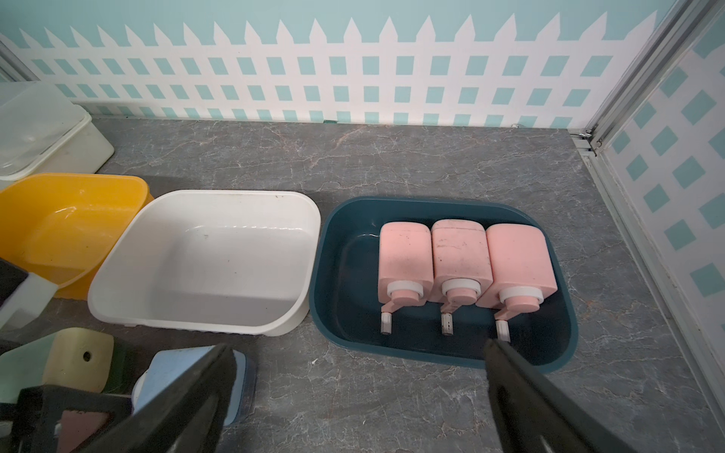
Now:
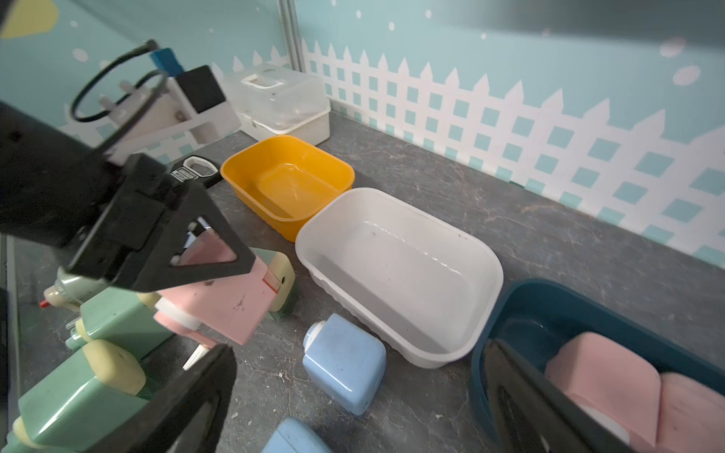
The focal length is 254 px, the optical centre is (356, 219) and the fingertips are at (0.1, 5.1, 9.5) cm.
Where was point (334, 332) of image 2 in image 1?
[161, 373]
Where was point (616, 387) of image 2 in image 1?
[404, 256]
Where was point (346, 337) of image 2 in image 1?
[176, 368]
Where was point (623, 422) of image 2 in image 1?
[413, 277]
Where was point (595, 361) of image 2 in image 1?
[389, 245]
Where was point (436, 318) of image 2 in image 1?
[290, 279]
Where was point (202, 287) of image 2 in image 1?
out of view
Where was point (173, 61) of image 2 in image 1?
out of view
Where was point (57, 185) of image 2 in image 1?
out of view
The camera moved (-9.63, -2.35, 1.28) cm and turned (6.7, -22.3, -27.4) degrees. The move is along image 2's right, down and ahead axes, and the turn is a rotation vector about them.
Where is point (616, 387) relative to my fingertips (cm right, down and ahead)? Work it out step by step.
Match in image 1: (404, 256)
Lens distortion: small
Without the rotation = (404, 256) rotated by (-6.7, 22.3, 27.4) degrees = (483, 342)
Parallax in x = 483 - 616 = -133 px
Pixels from centre = 483 - 356 = 127 px
Depth = (focal length * move right - pixels from centre * move ahead) / parallax = (254 * (-9.63) - 127 * 1.28) / (-133) = (-2446.02 - 162.56) / (-133) = -2608.58 / (-133) = 19.6 cm
Right of the camera ~ 20.1 cm
Down from the camera ~ 12.2 cm
Offset = (right, down, depth) - fingertips = (20.1, 12.2, 19.6) - (0.1, 5.1, 9.5) = (20.0, 7.1, 10.1) cm
Between the fingers? no
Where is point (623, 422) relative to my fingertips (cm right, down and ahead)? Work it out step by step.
Match in image 1: (413, 277)
Lens distortion: small
Without the rotation = (413, 277) rotated by (-6.7, 22.3, 27.4) degrees = (483, 371)
Parallax in x = 483 - 623 = -140 px
Pixels from centre = 483 - 356 = 127 px
Depth = (focal length * move right - pixels from centre * move ahead) / parallax = (254 * (-9.63) - 127 * 1.28) / (-140) = (-2446.02 - 162.56) / (-140) = -2608.58 / (-140) = 18.6 cm
Right of the camera ~ 19.6 cm
Down from the camera ~ 13.9 cm
Offset = (right, down, depth) - fingertips = (19.6, 13.9, 18.6) - (0.1, 5.1, 9.5) = (19.5, 8.8, 9.1) cm
Between the fingers? no
